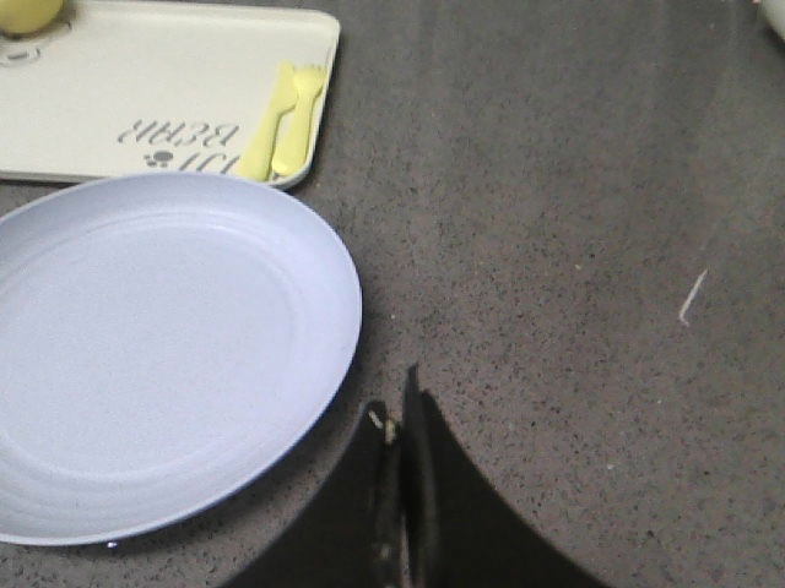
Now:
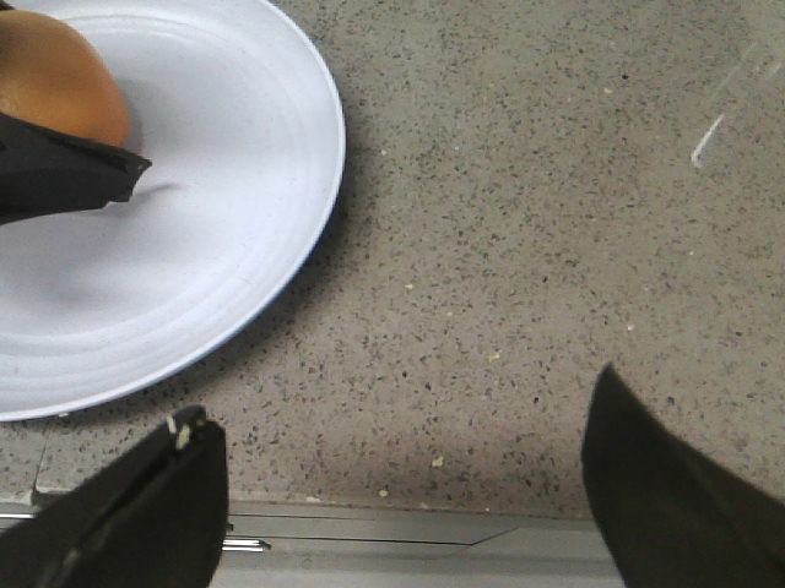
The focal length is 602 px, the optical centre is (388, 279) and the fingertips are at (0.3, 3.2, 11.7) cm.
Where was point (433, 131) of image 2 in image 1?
[434, 299]
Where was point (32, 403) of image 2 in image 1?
[90, 531]
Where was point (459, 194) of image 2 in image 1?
[457, 350]
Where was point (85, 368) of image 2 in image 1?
[135, 502]
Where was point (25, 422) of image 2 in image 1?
[80, 549]
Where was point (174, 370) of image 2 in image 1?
[213, 503]
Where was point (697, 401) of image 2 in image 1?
[673, 534]
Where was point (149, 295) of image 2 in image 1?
[191, 439]
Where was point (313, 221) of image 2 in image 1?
[334, 374]
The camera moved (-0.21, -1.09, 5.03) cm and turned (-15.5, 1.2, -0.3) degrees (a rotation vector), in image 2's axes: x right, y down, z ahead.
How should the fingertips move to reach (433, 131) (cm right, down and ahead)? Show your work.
In image 1: (434, 299)
Lens distortion: small
With the camera's turn undone = (434, 299) rotated by (15.5, -1.2, 0.3) degrees = (423, 134)
Disparity in x = 423 - 433 = -10 px
Pixels from centre = 423 - 388 = 35 px
Depth = (focal length × move right - pixels from centre × move ahead) / disparity = (602 × (-0.21) - 35 × 5.03) / (-10) = (-126.42 - 176.05) / (-10) = -302.47 / (-10) = 30.2 cm
Right of the camera = (x - centre x) × depth / focal length = (433 - 388) × 30.2 / 602 = 2.3 cm
Down from the camera = (y - centre y) × depth / focal length = (131 - 279) × 30.2 / 602 = -7.4 cm
Offset = (right, down, depth) - fingertips = (2.3, -7.4, 30.2) - (0.3, 3.2, 11.7) = (2.0, -10.6, 18.5) cm
Is that point where the fingertips would close? no
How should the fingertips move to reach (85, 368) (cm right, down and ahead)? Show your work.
In image 1: (135, 502)
Lens distortion: small
With the camera's turn undone = (135, 502) rotated by (15.5, -1.2, 0.3) degrees = (135, 330)
Disparity in x = 135 - 85 = 50 px
Pixels from centre = 135 - 388 = -253 px
Depth = (focal length × move right - pixels from centre × move ahead) / disparity = (602 × (-0.21) - (-253) × 5.03) / 50 = (-126.42 - (-1272.59)) / 50 = 1146.17 / 50 = 22.9 cm
Right of the camera = (x - centre x) × depth / focal length = (85 - 388) × 22.9 / 602 = -11.5 cm
Down from the camera = (y - centre y) × depth / focal length = (368 - 279) × 22.9 / 602 = 3.4 cm
Offset = (right, down, depth) - fingertips = (-11.5, 3.4, 22.9) - (0.3, 3.2, 11.7) = (-11.8, 0.2, 11.2) cm
Is that point where the fingertips would close? no
